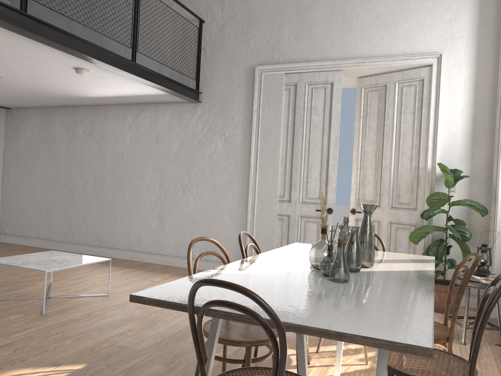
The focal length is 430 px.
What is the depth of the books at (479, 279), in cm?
381.0
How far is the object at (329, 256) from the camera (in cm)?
229.9
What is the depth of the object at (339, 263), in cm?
217.7
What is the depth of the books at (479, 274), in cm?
379.6
